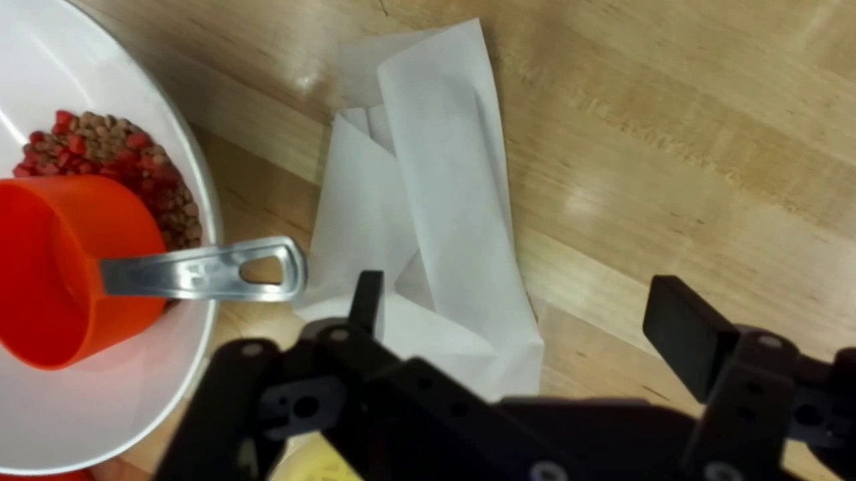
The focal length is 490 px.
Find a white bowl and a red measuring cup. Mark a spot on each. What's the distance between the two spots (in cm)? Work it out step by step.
White bowl: at (73, 427), depth ≈ 18.9 cm
Red measuring cup: at (126, 221), depth ≈ 18.4 cm
Difference in the image plane ≈ 8.3 cm
Depth difference = 18.9 - 18.4 = 0.5 cm
Total distance = √(difference in the image plane² + depth difference²) = √(8.3² + 0.5²) = 8.3 cm
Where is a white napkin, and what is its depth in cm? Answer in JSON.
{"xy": [441, 200], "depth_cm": 20.3}
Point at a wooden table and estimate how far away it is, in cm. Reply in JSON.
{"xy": [668, 166], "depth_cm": 20.0}
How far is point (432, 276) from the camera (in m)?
0.219
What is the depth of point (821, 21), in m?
0.184
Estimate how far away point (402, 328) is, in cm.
22.8
